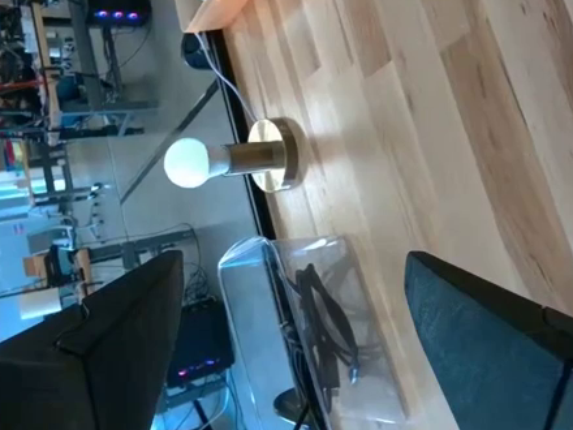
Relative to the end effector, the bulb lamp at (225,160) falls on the left.
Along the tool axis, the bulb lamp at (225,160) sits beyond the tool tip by forty centimetres.
